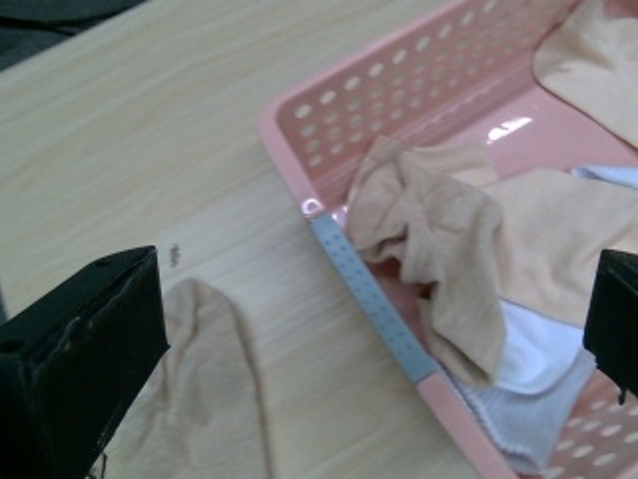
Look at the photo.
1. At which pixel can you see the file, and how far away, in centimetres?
not in this picture
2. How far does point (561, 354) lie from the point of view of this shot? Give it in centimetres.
about 22 cm
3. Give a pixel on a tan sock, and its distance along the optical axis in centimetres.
(196, 398), 25 cm
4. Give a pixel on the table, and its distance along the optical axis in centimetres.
(112, 128), 32 cm
